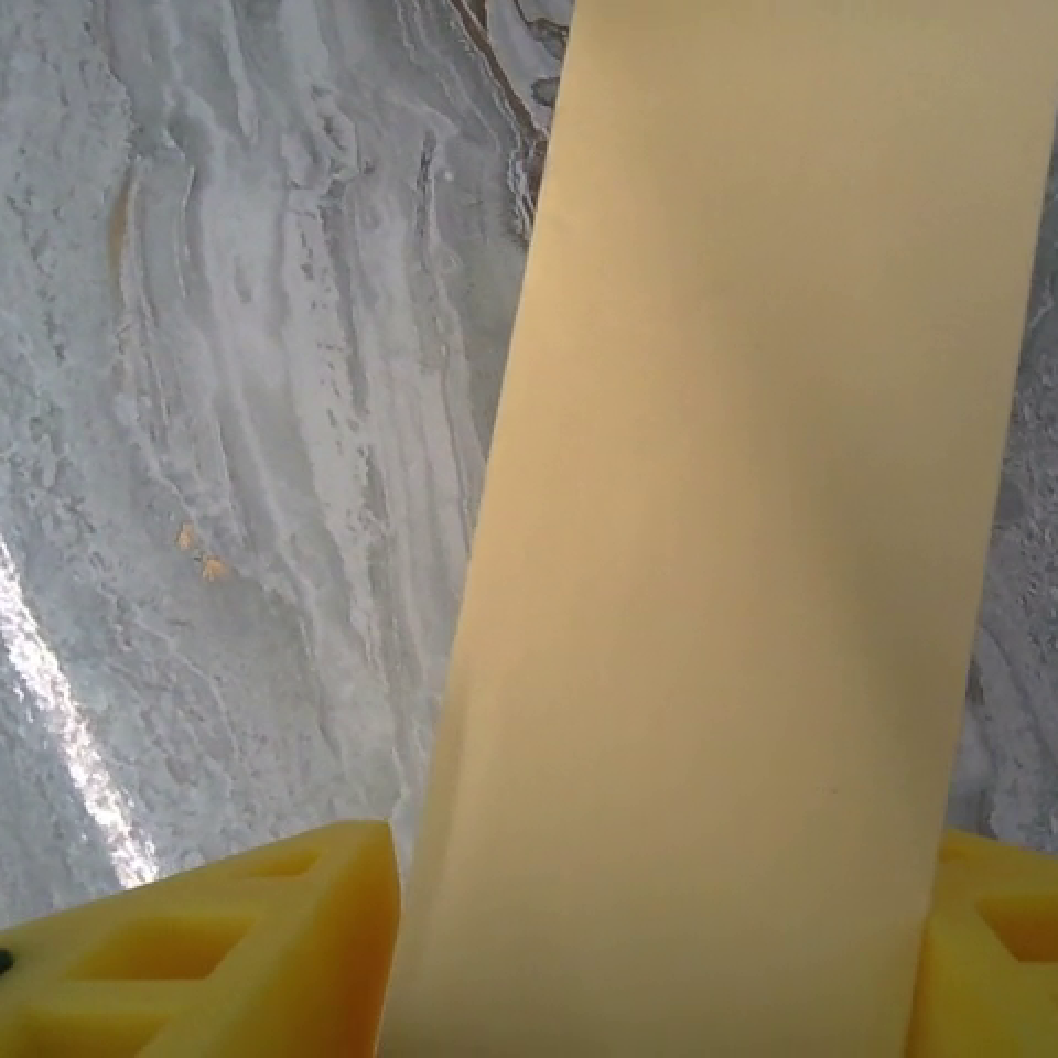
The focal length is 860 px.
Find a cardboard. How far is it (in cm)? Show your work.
Position in the image: (679, 832)
Endpoints: (488, 485), (981, 573)
Apparent span = sqrt((981 - 488)^2 + (573 - 485)^2) = 501 px
Physical span ≈ 4.1 cm
Distance from the camera = focal length * physical span / apparent span = 860 * 4.1 / 501 = 7.0 cm
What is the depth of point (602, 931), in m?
0.068
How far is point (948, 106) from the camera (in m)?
0.073
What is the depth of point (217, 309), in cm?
15.9
